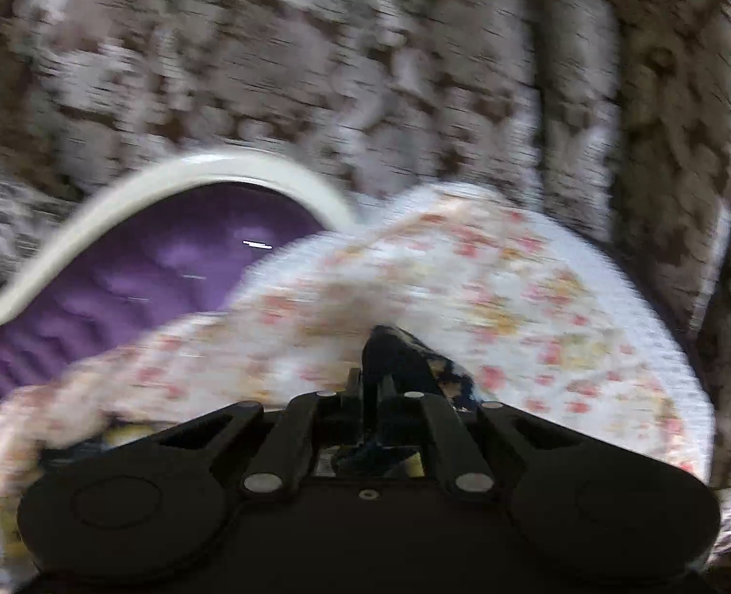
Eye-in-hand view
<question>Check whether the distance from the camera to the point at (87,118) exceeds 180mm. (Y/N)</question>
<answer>Y.</answer>
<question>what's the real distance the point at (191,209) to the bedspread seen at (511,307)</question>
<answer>378mm.</answer>
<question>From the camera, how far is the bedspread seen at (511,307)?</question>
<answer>316mm.</answer>
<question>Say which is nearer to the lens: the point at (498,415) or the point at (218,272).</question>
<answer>The point at (498,415).</answer>
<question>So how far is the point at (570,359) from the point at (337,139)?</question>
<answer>353mm.</answer>
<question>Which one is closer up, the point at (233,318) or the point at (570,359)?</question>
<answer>The point at (570,359).</answer>
